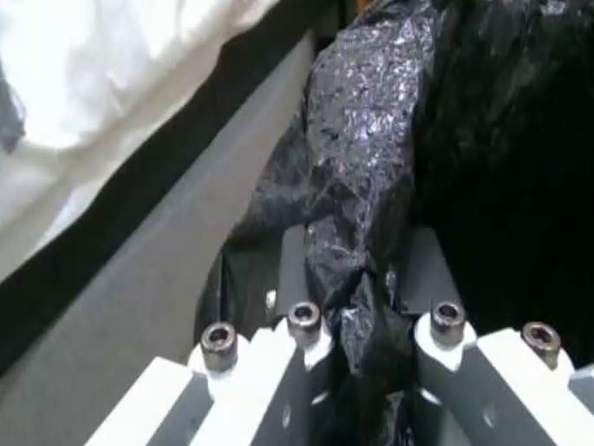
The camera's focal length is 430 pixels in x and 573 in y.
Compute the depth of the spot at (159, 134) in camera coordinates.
Close to 53.5 centimeters.

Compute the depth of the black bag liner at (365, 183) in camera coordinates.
Close to 10.7 centimeters.

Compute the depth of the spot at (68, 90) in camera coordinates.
Close to 35.1 centimeters.

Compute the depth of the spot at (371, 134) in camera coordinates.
Close to 11.5 centimeters.

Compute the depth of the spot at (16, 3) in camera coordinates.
Close to 30.9 centimeters.

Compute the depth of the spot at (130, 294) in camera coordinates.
Close to 51.9 centimeters.

